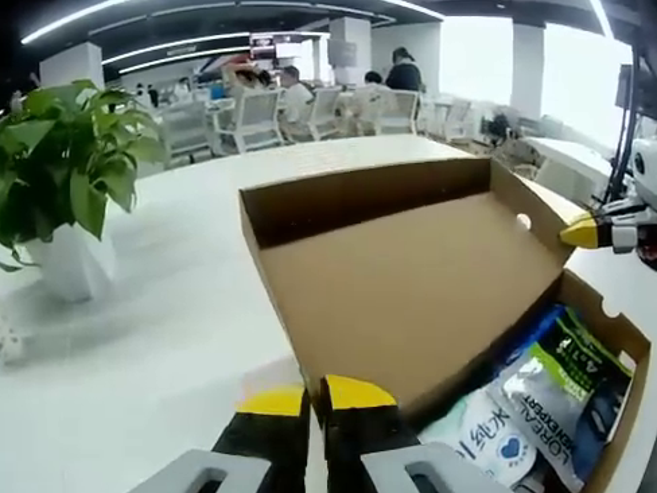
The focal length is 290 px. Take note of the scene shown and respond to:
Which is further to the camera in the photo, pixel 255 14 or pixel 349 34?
pixel 349 34

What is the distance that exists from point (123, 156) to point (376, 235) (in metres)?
0.352

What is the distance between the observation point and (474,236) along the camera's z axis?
0.238 m

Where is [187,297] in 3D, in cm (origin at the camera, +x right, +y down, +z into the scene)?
(-17.8, 6.4, 32.8)

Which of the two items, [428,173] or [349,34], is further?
[349,34]

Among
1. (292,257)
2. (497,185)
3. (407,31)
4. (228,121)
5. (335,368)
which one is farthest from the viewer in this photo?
(407,31)

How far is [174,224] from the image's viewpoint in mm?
488

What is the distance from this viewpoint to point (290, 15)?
467.4 centimetres

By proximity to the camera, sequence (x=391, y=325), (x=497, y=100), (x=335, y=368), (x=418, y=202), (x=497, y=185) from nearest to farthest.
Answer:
(x=335, y=368) < (x=391, y=325) < (x=418, y=202) < (x=497, y=185) < (x=497, y=100)

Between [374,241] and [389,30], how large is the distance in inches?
284.97

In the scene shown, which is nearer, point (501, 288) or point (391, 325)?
point (391, 325)

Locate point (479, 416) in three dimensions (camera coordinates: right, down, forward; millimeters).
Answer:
(102, 110, 144)

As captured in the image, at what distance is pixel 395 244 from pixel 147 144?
0.381 meters

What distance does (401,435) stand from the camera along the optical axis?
68mm

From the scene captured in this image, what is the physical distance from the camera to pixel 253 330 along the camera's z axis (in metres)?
0.291

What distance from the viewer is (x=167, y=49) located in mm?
4479

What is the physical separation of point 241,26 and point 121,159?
22.054ft

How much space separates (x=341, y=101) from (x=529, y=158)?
289.8cm

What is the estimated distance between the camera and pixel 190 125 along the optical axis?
2.587 meters

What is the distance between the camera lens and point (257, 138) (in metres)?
2.360

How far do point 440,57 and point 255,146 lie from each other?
4.665 m

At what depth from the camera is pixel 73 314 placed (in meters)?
0.277

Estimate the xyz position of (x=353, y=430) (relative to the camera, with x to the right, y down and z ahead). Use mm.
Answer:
(8, 54, 72)
